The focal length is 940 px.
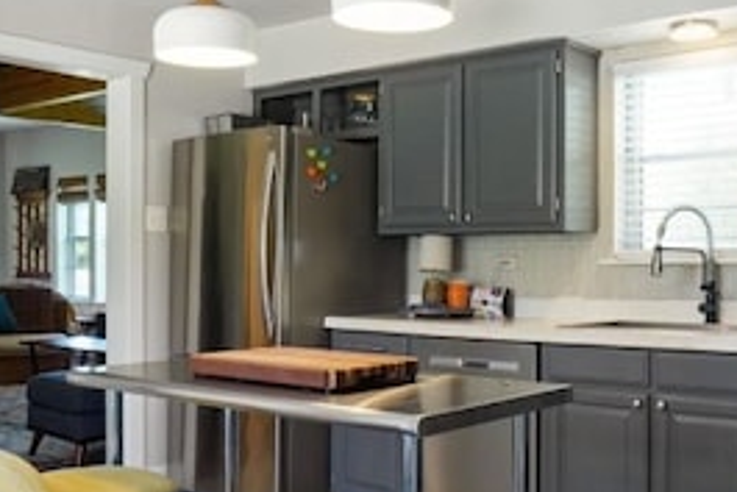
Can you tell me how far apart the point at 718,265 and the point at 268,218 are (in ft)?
6.50

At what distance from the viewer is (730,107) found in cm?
384

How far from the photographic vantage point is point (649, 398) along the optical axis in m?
3.31

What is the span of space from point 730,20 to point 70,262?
899 cm

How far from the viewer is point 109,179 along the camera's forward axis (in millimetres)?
4781

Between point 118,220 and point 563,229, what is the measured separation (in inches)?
85.0

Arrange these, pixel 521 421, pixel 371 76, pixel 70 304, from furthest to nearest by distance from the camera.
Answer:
pixel 70 304
pixel 371 76
pixel 521 421

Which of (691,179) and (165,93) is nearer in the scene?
(691,179)

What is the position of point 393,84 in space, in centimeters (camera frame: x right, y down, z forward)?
(13, -77, 453)

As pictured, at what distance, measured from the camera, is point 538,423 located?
3.61 m

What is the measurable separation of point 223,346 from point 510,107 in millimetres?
1740

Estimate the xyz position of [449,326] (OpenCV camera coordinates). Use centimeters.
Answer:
(34, 34, 391)

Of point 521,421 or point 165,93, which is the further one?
point 165,93

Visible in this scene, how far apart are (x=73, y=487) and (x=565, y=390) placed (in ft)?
3.92

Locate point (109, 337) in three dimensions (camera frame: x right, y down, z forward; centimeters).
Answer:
(-126, 45, 471)

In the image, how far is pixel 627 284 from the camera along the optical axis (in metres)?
4.05

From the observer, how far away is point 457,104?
4.28 m

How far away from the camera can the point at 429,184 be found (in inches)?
173

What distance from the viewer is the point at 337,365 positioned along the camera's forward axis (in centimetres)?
217

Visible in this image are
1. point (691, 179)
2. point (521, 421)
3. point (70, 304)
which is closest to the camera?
point (521, 421)

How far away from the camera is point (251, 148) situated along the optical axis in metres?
4.41

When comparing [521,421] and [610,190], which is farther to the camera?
[610,190]

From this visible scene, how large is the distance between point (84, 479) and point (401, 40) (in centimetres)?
279
